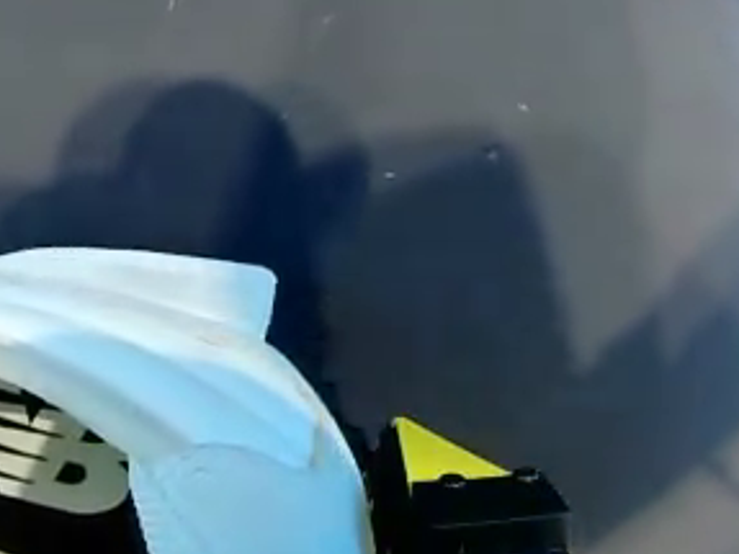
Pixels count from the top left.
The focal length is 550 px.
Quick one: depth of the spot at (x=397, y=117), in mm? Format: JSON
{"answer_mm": 156}
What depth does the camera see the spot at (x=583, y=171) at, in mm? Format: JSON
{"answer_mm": 172}
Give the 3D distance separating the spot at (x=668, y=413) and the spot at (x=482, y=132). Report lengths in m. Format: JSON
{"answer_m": 0.137}
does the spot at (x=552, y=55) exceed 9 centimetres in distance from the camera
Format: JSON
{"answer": true}
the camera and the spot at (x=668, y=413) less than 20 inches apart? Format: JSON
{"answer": true}
